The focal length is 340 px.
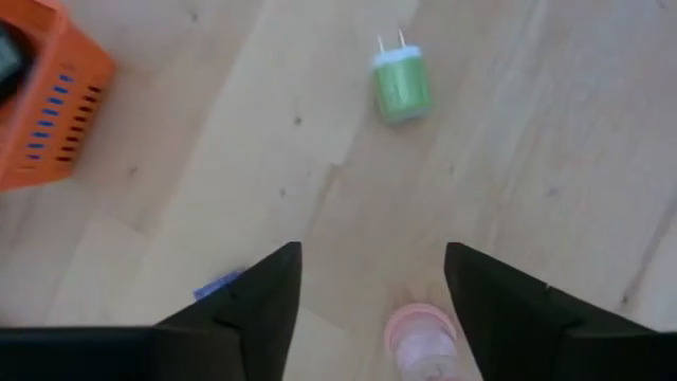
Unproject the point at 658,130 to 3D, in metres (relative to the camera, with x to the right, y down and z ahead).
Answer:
(0.189, -0.038, 0.202)

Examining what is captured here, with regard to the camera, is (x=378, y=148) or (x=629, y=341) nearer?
(x=629, y=341)

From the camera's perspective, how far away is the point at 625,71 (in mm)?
203

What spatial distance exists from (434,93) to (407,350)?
15.0cm

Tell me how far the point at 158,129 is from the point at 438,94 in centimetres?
18.3

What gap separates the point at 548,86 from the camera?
8.14 inches

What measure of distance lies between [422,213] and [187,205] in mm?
151

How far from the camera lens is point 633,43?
20.3 centimetres

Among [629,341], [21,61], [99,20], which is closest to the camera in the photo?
[629,341]

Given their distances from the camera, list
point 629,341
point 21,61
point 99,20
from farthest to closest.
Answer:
point 99,20 → point 21,61 → point 629,341

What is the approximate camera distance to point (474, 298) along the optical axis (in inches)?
3.45

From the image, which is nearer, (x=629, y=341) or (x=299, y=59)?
(x=629, y=341)

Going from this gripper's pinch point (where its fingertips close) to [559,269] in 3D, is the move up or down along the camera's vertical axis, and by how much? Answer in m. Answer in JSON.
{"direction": "down", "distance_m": 0.026}

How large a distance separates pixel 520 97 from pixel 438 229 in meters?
0.095

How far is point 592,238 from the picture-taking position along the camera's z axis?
204mm

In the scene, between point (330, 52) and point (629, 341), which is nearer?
point (629, 341)

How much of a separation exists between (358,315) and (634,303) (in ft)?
0.541

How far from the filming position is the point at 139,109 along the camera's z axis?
0.226m

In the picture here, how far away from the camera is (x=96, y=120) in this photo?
0.229m

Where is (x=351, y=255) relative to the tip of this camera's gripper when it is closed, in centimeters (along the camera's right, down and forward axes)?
(-0.4, 2.0, 10.6)

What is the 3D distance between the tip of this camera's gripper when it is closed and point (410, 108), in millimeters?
106

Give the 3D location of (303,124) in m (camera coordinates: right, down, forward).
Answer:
(-0.024, -0.044, 0.218)

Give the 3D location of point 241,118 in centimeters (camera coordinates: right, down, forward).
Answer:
(-6.4, -4.9, 22.1)

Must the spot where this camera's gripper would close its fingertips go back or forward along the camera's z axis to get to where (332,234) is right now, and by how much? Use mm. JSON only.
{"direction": "forward", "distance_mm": 107}

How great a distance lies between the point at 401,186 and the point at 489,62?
93 millimetres

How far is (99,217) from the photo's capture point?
8.98 inches

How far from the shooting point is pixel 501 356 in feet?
0.250
